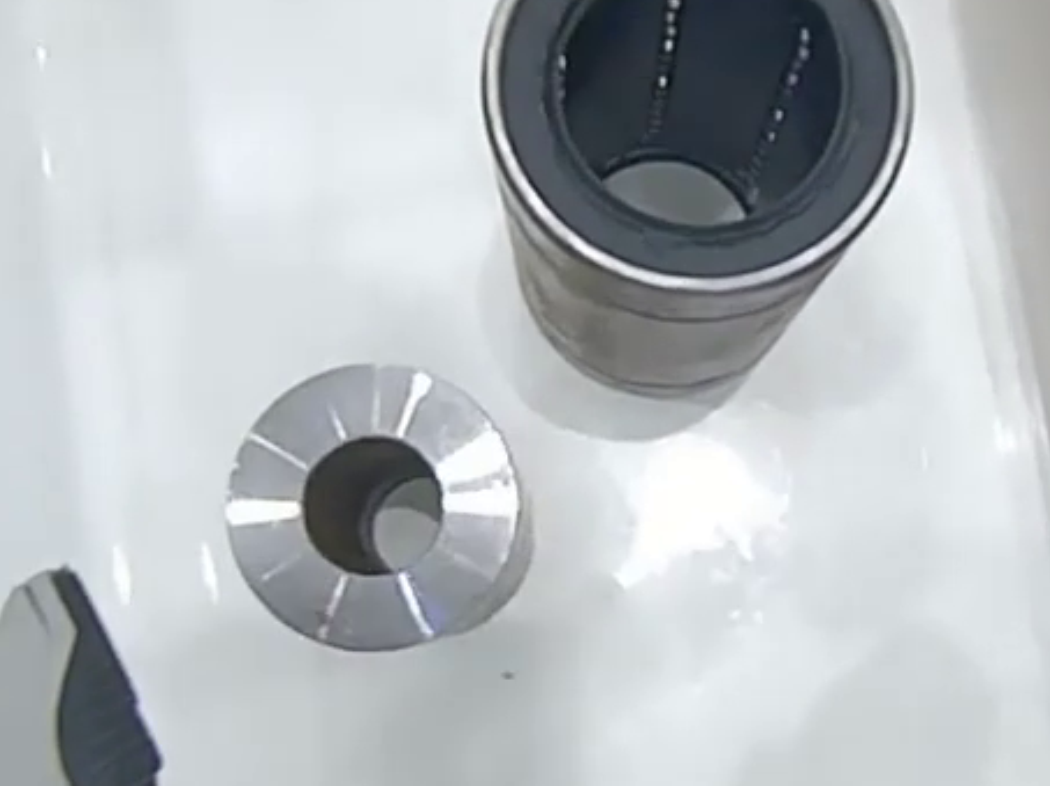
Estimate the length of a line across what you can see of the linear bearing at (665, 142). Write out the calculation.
Real size ≈ 4.9 cm
Edge pixels: (498, 179), (906, 90)
Size in pixels = √((906 − 498)² + (179 − 90)²) = 418 px
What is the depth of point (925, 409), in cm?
20.0
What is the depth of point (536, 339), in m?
0.20
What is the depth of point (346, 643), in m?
0.14
